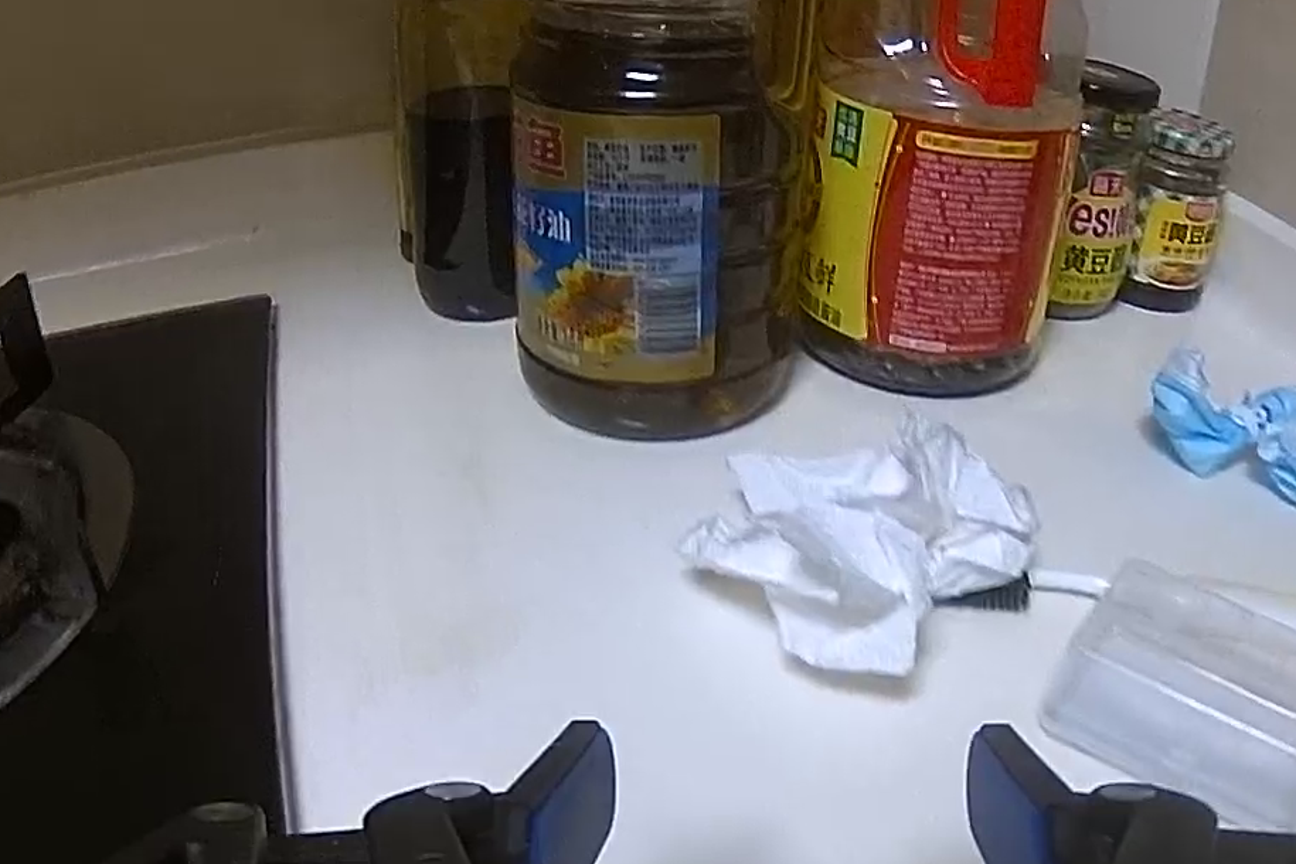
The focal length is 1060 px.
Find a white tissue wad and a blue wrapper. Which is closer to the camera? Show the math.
White tissue wad: at (850, 546), depth ≈ 30.7 cm
Blue wrapper: at (1275, 425), depth ≈ 39.4 cm
Compare the depths: 30.7 < 39.4
Answer: white tissue wad
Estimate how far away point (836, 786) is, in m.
0.275
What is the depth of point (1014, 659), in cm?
32.2
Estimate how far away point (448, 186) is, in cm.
43.6
